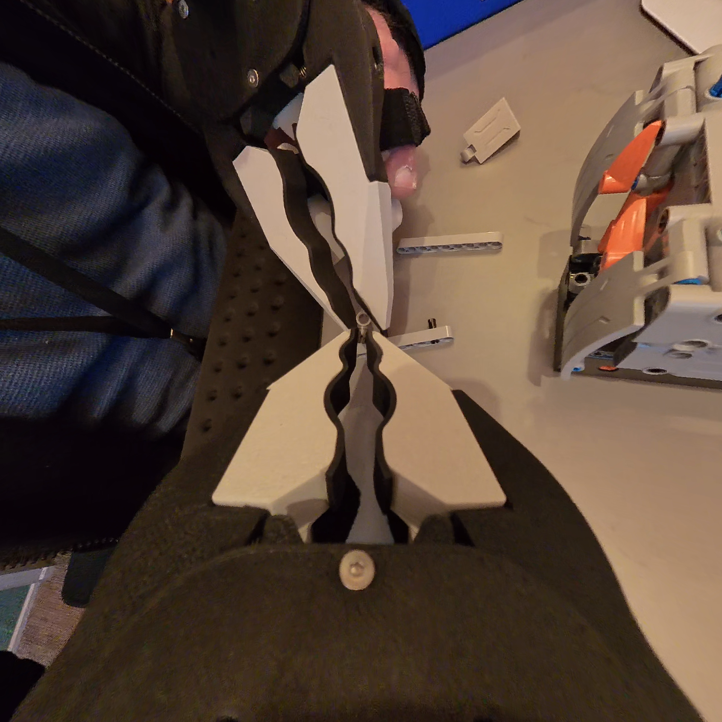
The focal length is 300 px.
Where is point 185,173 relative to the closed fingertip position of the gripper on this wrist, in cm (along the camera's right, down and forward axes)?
(-17.4, -17.1, 14.8)

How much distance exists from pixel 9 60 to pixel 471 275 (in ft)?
1.034

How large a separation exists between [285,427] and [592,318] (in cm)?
10.0

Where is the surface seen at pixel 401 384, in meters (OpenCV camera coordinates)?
(0.013, 0.008, 0.097)

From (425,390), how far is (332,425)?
0.105ft

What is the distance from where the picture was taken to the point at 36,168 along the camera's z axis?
17.8cm

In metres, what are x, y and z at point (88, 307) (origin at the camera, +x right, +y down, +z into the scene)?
(-0.182, -0.036, 0.203)

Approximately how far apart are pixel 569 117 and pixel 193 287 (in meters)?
0.313

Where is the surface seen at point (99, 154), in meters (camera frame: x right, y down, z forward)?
(-0.178, -0.141, 0.207)

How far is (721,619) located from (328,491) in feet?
0.525

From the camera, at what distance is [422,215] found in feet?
0.766

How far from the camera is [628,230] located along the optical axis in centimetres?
9.4

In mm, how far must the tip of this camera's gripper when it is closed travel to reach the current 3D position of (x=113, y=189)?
212

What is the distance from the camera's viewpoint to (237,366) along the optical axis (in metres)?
0.219

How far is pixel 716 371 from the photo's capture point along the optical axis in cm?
10.5

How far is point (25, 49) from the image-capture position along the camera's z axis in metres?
0.185

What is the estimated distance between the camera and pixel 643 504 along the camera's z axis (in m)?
0.130

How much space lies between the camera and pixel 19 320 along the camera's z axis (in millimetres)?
172

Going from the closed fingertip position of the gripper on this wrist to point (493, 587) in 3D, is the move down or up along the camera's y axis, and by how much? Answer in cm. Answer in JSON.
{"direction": "down", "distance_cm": 5.0}

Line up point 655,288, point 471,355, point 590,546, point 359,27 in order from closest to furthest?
point 590,546 → point 655,288 → point 359,27 → point 471,355

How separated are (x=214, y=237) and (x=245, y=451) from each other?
0.275 meters

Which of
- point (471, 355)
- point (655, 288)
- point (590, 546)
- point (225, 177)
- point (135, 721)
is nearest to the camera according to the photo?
point (135, 721)

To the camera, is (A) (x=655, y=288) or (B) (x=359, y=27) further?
(B) (x=359, y=27)

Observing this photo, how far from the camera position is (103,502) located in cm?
19.3

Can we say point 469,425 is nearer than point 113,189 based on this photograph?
Yes

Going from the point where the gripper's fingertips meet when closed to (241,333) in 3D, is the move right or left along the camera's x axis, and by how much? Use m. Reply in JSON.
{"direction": "left", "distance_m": 0.091}
